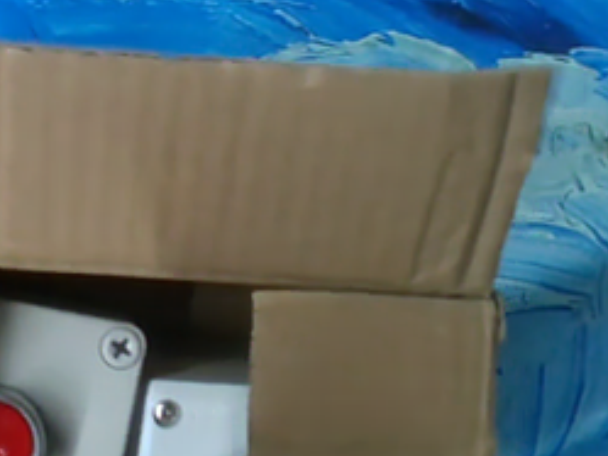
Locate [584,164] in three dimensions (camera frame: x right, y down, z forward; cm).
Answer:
(9.9, -2.3, 41.5)

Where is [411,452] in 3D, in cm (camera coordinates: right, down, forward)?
(2.4, 5.1, 25.9)

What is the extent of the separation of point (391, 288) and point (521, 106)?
0.050m

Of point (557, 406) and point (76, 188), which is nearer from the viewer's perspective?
point (76, 188)

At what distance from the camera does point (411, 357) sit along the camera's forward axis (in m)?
0.257

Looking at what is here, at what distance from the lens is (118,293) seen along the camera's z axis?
1.197 feet

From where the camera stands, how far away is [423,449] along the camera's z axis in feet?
0.851

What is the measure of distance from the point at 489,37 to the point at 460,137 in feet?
0.585

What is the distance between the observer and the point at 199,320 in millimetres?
385

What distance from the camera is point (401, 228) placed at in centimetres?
25.0

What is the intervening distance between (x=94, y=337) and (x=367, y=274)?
0.087 metres

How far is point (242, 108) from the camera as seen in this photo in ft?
0.743

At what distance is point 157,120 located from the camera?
225 mm

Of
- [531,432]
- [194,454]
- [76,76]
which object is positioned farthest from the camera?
[531,432]

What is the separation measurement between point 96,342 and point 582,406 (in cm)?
19.4

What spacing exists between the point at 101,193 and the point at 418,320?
0.078 metres

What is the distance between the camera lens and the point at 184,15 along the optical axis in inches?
15.26

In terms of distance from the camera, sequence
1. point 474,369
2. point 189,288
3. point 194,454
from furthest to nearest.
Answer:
point 189,288 → point 194,454 → point 474,369

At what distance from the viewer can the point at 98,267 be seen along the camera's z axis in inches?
9.65

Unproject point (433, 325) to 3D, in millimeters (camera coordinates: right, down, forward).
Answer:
(29, 22, 258)

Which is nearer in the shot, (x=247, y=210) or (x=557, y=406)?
(x=247, y=210)

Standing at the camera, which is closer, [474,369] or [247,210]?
[247,210]

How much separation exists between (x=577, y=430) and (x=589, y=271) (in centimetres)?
5.6
